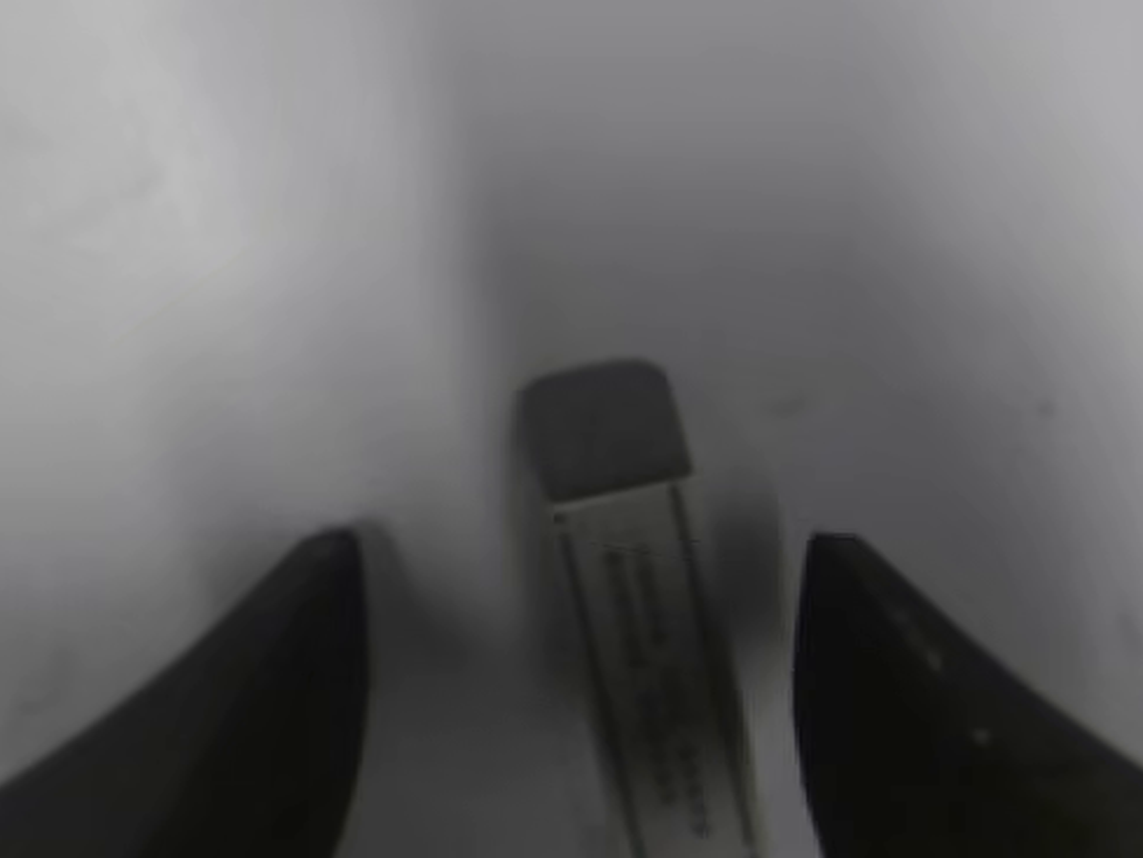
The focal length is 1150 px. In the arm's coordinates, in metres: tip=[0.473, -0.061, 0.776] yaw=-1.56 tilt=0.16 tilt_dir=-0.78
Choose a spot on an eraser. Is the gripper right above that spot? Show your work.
Eraser: at (643, 681)
Going straight down, the gripper lands at: (575, 613)
Error right in the image ≈ 0.007 m
Error up in the image ≈ -0.008 m
Image right, in the arm's axes = (cos(yaw), sin(yaw)) = (cos(-1.56), sin(-1.56)) = (0.011, -1.000)
Image up, in the arm's axes = (-sin(yaw), cos(yaw)) = (1.000, 0.011)
Move = error right × image right + error up × image up = 0.007 × (0.011, -1.000) + (-0.008) × (1.000, 0.011) = (-0.008, -0.007) m
Goal = tip + move = (0.473, -0.061) + (-0.008, -0.007) = (0.465, -0.068) m
Length of the move = √((-0.008)² + (-0.007)²) = 0.011 m
Lined up (within 0.02 m)? 0.011 < 0.02, so yes
